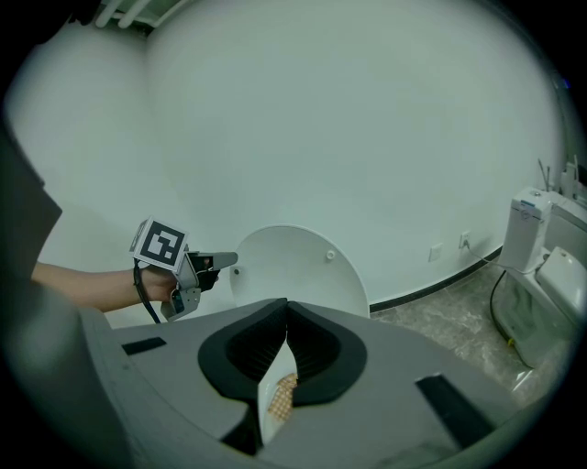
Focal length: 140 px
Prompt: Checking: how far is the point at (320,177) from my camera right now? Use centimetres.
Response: Approximately 50cm.

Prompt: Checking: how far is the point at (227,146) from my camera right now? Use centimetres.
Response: Approximately 50cm.

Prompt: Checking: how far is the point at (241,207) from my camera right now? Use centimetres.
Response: Approximately 61cm.

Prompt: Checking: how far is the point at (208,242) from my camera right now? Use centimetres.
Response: Approximately 73cm.

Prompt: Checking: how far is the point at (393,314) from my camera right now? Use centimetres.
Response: Approximately 65cm.

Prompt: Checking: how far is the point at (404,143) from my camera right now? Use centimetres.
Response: Approximately 38cm.

